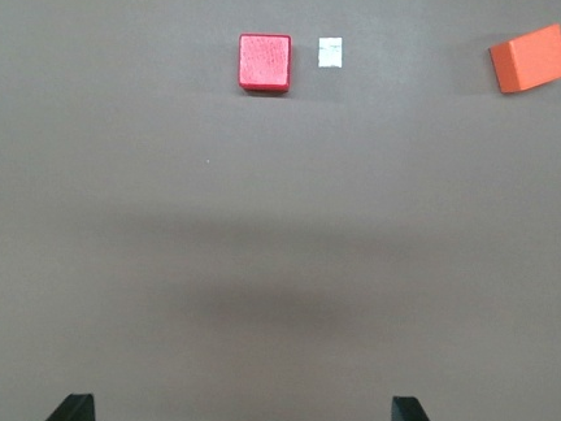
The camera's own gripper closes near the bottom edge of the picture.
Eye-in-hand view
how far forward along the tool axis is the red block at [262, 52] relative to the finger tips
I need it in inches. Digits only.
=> 13.4
